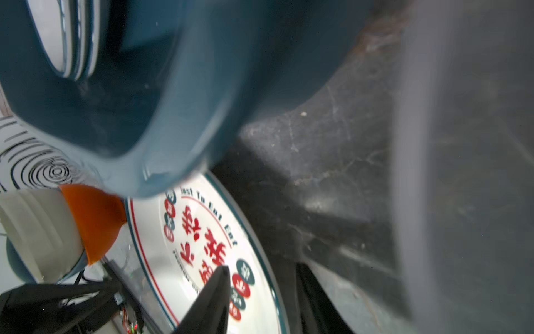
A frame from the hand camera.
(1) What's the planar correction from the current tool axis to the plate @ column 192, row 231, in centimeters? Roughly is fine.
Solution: 6 cm left; 3 cm down
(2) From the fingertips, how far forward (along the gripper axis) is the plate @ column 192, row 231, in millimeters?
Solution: 61 mm
